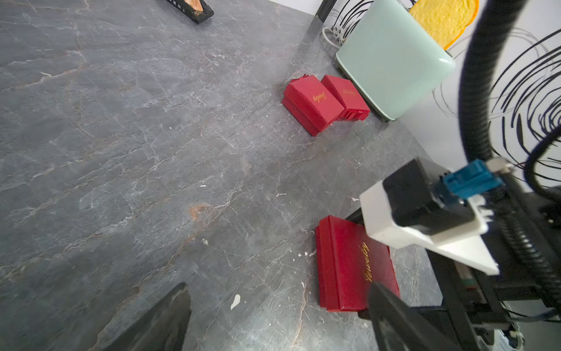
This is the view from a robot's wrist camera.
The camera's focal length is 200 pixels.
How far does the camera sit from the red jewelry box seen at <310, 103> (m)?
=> Approximately 0.304 m
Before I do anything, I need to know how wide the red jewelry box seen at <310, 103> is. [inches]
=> Approximately 3.4 in
